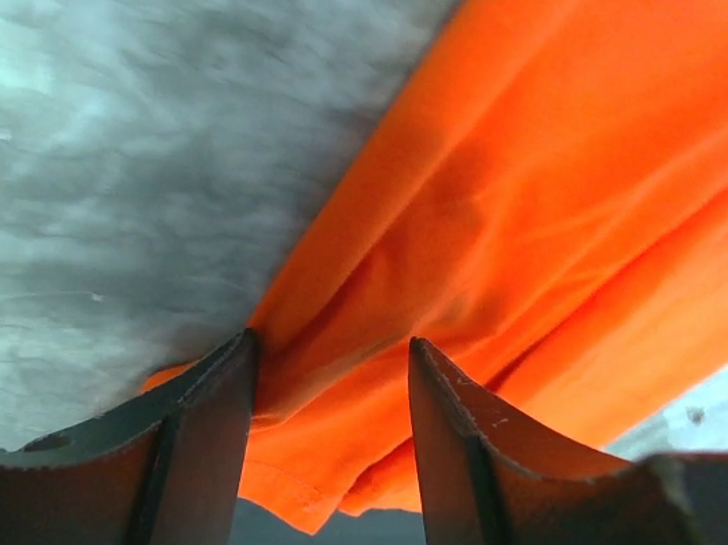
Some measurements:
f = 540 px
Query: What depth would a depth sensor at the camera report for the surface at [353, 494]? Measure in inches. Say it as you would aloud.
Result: Eight inches
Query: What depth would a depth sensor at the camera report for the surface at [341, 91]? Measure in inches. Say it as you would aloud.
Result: Four inches
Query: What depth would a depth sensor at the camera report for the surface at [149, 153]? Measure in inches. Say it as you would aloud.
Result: Four inches
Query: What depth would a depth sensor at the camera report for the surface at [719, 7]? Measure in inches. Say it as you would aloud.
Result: Five inches
